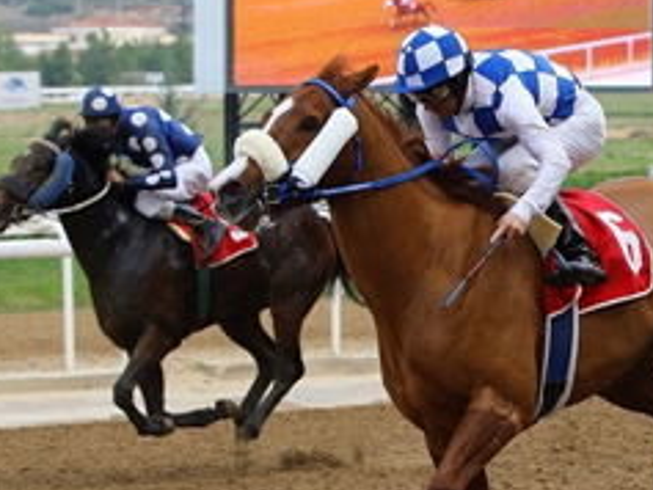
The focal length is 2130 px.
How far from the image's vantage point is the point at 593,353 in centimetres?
549

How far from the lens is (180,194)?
8.64 m

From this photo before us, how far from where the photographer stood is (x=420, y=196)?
529cm

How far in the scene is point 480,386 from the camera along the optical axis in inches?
204

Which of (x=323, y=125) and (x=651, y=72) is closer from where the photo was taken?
(x=323, y=125)

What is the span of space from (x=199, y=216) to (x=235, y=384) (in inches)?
98.6

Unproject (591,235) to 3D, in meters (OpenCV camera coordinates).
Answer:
(0.69, -0.02, 5.52)

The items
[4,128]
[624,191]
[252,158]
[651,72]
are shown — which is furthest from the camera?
[4,128]

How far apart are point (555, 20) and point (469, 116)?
1056 centimetres

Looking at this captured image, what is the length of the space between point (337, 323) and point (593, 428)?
2441 mm

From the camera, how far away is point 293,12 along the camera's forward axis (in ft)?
49.4

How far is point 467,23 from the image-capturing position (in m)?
15.6

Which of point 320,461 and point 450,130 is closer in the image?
point 450,130

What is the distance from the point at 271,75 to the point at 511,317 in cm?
986

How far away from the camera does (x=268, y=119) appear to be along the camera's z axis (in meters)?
5.11

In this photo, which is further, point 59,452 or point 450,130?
point 59,452

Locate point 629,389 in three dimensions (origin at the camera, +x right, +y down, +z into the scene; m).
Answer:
(0.85, 0.41, 5.95)

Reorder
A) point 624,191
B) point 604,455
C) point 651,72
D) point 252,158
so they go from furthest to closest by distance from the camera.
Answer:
point 651,72 → point 604,455 → point 624,191 → point 252,158

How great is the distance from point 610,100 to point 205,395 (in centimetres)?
4287

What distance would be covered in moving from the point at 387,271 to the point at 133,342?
3.55m

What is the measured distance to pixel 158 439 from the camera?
934 centimetres

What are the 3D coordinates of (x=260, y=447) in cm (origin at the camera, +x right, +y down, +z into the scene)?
(-27, 83, 888)

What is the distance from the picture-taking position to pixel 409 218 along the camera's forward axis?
17.2 ft
